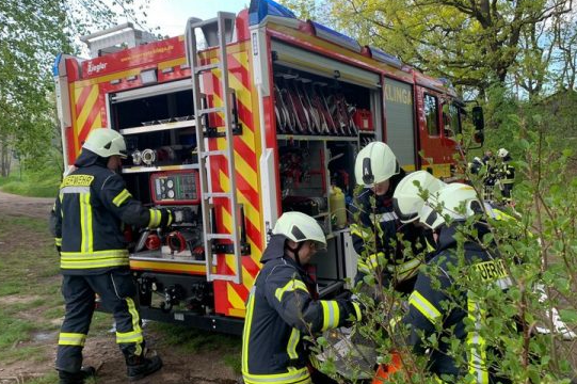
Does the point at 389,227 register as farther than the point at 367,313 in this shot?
Yes

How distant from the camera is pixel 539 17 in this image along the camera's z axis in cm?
1373

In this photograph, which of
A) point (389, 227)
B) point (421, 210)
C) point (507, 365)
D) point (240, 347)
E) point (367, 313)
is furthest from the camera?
point (240, 347)

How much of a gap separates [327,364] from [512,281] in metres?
0.56

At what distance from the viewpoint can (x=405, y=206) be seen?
271 cm

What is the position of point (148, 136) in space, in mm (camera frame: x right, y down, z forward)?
(-1272, -510, 4481)

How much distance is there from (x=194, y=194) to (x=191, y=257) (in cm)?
48

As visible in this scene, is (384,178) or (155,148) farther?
(155,148)

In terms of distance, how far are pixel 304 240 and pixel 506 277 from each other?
1012 mm

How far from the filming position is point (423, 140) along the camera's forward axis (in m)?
5.96

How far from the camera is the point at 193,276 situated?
3.65m

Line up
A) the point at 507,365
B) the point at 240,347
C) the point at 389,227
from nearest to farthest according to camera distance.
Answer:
the point at 507,365, the point at 389,227, the point at 240,347

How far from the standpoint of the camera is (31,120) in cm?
1054

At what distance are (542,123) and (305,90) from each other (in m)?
3.39

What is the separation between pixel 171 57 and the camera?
3.61 m

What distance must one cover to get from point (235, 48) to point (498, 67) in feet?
42.8

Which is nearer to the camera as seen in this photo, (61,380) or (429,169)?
(61,380)

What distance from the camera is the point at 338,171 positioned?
4.92 metres

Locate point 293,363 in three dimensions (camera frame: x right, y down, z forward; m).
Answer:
(0.03, 0.86, 2.45)

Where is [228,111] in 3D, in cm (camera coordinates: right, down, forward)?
(-39, -52, 318)

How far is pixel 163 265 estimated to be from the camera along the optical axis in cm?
382

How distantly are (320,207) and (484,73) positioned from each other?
1209 centimetres

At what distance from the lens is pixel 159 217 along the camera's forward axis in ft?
11.8
